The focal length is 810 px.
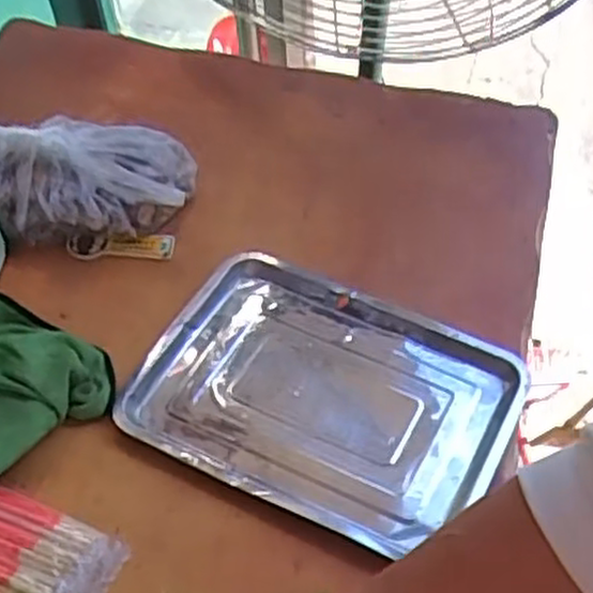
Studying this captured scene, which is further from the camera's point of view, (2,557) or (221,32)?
(221,32)

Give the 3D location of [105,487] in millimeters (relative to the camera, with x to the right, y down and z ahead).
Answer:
(-168, 168, 706)

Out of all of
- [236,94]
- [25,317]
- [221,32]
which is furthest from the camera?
[221,32]

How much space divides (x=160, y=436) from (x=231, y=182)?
0.384 metres

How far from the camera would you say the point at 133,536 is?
67.9 centimetres

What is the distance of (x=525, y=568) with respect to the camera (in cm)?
43.2

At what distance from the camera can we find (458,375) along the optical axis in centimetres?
78.4

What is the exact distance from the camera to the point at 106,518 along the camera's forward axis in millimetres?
691

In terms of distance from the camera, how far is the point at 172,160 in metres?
0.928

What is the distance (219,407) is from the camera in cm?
76.7

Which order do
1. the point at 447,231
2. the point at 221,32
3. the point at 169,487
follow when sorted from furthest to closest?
the point at 221,32 > the point at 447,231 > the point at 169,487

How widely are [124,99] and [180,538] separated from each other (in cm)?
63.4

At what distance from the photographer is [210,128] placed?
104.9 centimetres

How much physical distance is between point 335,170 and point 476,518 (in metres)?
0.652

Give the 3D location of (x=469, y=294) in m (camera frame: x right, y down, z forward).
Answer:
(0.204, -0.001, 0.959)

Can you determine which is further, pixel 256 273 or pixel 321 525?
pixel 256 273

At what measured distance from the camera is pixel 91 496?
0.702 meters

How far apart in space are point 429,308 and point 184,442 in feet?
1.210

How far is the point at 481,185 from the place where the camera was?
99.8cm

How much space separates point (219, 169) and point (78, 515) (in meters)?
0.478

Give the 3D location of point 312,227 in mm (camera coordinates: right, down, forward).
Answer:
(19, -81, 1000)

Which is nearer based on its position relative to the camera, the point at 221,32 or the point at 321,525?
the point at 321,525

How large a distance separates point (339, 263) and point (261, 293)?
172mm
